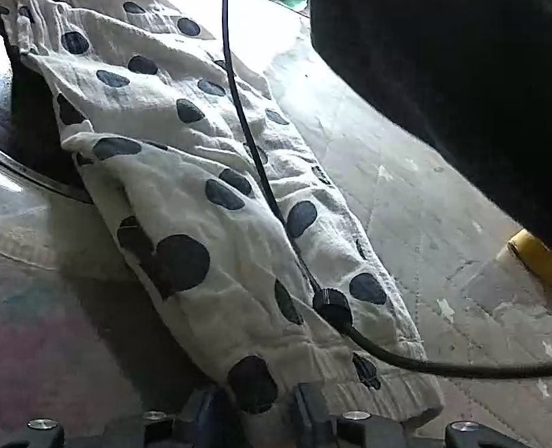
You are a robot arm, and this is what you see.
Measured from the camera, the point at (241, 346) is 159 mm away.
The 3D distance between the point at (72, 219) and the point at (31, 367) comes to 75 mm.
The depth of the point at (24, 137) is 217 mm.
